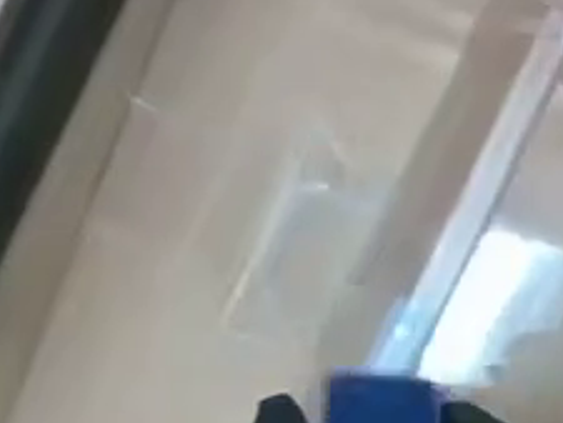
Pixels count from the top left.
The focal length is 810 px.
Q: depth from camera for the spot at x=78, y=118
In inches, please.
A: about 9.6 inches
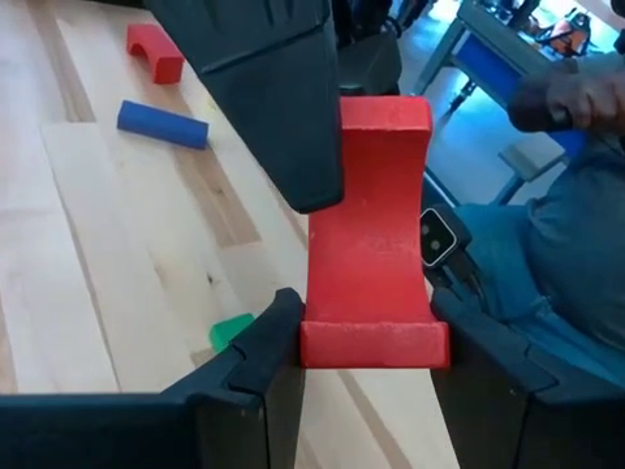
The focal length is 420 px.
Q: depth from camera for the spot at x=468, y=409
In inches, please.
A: about 3.0 inches
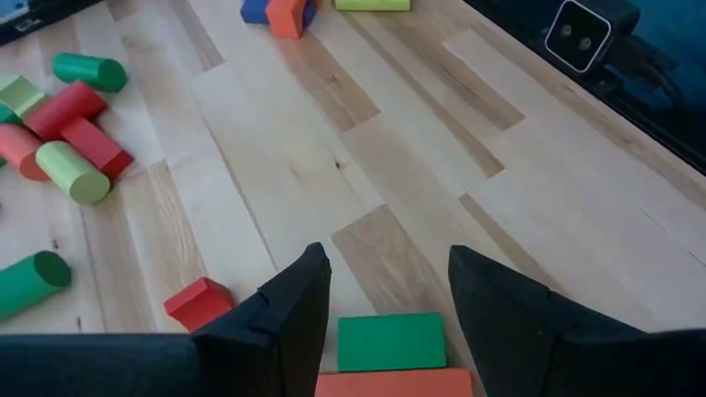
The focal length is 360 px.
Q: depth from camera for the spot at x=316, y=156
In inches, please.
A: about 11.4 inches
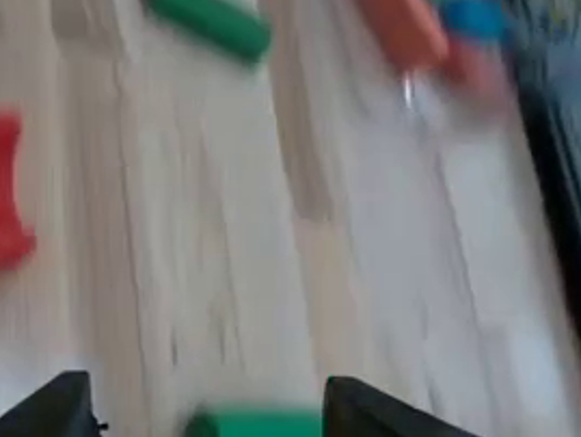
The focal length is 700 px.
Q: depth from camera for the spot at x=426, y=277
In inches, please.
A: about 17.3 inches
